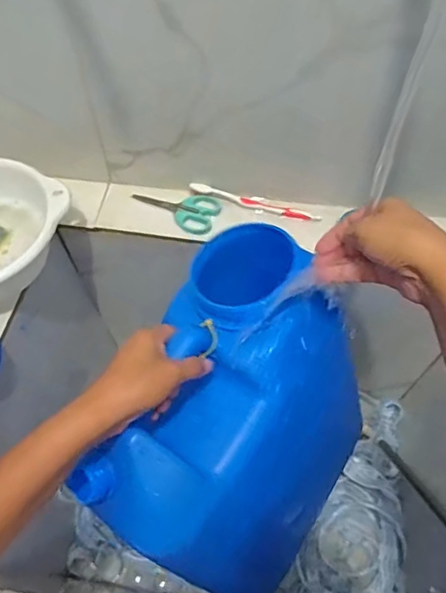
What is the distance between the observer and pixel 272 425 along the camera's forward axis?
0.482m

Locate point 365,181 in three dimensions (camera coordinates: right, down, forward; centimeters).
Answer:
(17.4, -14.2, 61.1)

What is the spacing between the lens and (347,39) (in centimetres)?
49.2

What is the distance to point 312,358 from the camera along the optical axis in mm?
490

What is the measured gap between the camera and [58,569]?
2.528 ft

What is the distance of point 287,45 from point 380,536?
29.12 inches

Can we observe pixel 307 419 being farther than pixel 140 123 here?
No

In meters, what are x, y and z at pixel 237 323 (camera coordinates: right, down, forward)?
(0.014, 0.026, 0.480)

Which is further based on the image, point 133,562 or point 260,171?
point 133,562

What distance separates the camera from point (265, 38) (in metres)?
0.515

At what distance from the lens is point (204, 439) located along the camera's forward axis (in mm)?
470

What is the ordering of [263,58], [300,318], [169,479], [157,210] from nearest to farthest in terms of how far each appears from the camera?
1. [169,479]
2. [300,318]
3. [263,58]
4. [157,210]

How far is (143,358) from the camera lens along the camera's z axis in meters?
0.419

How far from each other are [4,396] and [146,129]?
1.218 feet

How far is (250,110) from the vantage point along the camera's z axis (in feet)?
1.918

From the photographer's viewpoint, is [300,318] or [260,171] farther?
[260,171]

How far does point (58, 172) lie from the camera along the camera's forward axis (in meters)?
0.766

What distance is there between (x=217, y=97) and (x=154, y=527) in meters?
0.460

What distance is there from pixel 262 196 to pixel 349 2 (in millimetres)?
259

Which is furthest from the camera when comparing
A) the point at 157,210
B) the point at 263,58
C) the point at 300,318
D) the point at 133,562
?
the point at 133,562

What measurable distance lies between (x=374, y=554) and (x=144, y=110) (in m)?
0.749

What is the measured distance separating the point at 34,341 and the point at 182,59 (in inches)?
15.48

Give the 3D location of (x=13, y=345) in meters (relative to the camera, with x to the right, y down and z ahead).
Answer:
(-0.256, 0.060, 0.600)
